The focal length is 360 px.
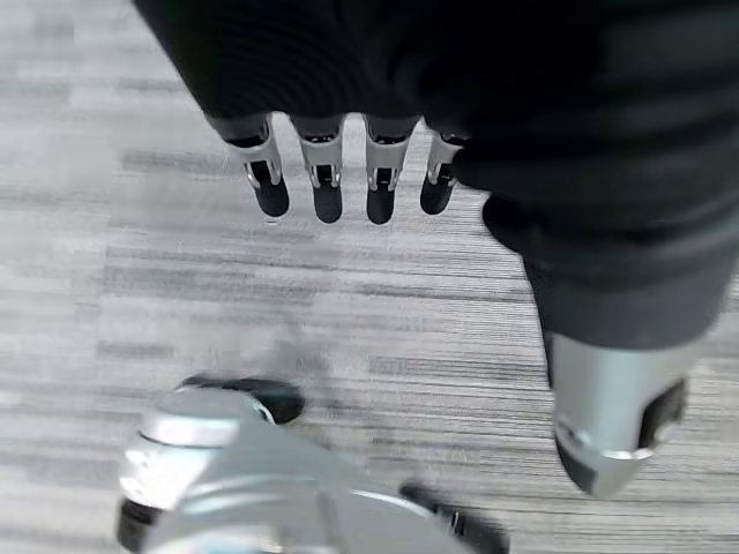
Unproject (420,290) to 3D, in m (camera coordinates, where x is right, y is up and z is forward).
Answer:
(0.074, 0.012, 0.589)

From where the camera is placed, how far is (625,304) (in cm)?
6.1

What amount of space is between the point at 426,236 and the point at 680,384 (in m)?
0.524

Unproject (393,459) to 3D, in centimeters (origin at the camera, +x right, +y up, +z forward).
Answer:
(2.9, -26.3, 58.2)

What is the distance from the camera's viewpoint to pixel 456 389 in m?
0.590

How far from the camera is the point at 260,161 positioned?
5.41 inches

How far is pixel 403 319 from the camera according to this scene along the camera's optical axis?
23.12 inches

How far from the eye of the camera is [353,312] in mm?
583

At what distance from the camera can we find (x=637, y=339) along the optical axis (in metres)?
0.065

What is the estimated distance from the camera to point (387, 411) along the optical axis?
0.584 m

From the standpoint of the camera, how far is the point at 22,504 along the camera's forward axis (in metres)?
0.573

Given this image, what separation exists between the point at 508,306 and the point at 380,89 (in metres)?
0.577

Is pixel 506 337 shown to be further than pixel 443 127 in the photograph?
Yes

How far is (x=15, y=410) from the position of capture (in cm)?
57.5

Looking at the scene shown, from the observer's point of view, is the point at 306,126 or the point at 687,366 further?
the point at 306,126

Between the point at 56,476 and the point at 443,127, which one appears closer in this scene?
the point at 443,127

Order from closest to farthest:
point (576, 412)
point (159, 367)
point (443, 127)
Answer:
point (443, 127)
point (576, 412)
point (159, 367)

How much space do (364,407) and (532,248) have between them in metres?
0.551

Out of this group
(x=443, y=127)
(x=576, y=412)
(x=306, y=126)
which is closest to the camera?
(x=443, y=127)

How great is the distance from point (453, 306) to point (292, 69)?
549 millimetres

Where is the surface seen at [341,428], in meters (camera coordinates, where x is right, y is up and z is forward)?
(-0.055, -0.212, 0.579)

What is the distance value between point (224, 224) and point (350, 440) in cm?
40.1

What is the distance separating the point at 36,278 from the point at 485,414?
75.7cm
